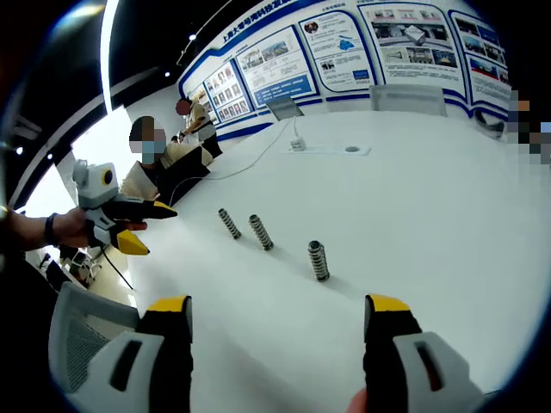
The point at (260, 82) appears at a camera distance of 2.188 metres.
The real-world distance between the point at (346, 268) and the point at (357, 144) is approximately 0.386 metres.
The distance from the camera to the point at (357, 144) is 0.446 metres.
The distance from the point at (181, 286) to the point at (350, 80) is 2.257 metres.
